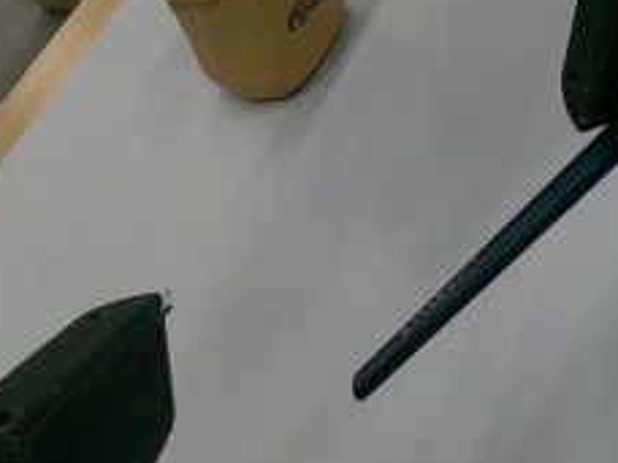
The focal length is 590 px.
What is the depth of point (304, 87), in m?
0.299
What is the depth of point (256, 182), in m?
0.281
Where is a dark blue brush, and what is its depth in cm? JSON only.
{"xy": [491, 258], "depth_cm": 12.9}
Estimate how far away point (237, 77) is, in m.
0.288
